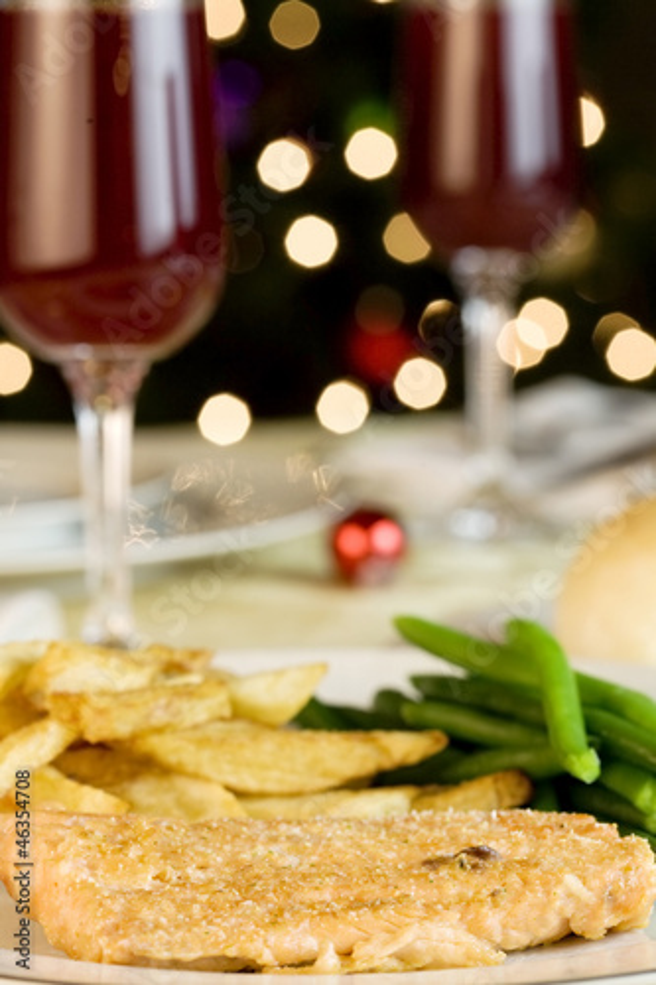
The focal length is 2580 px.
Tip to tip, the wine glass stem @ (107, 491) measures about 8.0 cm.
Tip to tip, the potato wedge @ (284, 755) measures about 7.3 cm.
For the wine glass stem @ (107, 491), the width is 1.3 cm.
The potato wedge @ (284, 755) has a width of 1.4 cm.
